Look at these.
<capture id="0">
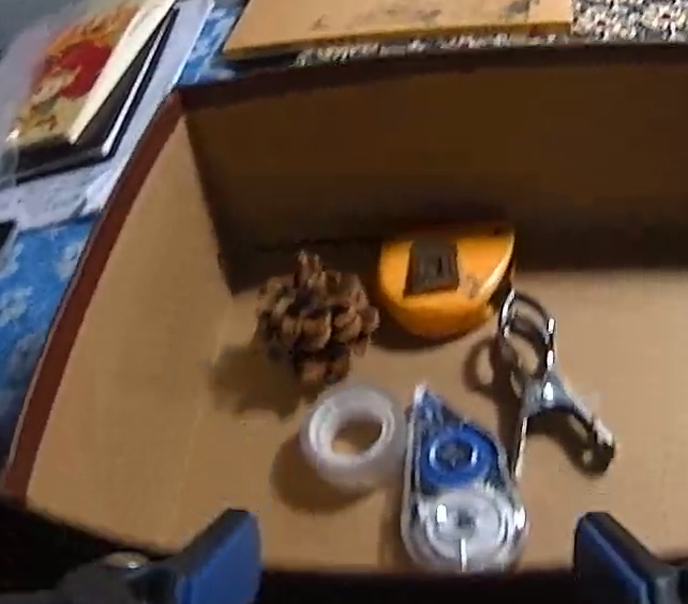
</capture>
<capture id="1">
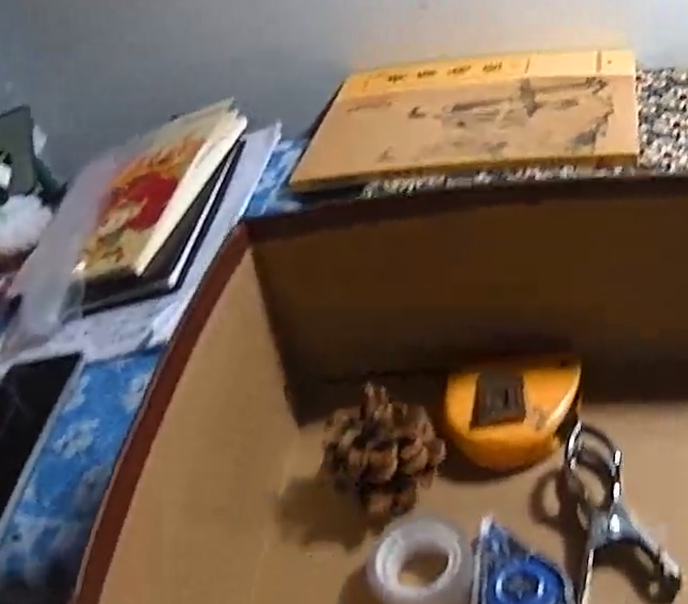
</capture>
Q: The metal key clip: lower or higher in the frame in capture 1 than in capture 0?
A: lower
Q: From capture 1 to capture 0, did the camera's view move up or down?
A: down
